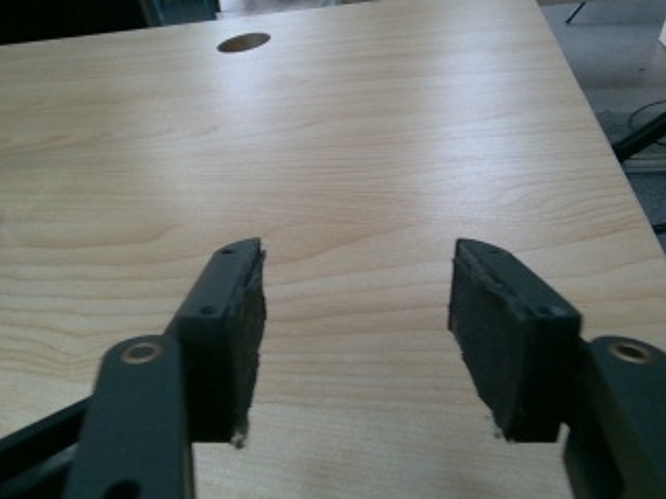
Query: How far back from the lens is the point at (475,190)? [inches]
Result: 8.0 inches.
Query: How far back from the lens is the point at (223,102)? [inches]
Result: 12.4 inches.
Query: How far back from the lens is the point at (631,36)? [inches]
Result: 79.6 inches.
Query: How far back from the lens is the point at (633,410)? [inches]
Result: 2.2 inches.
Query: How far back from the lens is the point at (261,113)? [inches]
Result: 11.5 inches.
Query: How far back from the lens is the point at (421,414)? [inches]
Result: 5.2 inches.
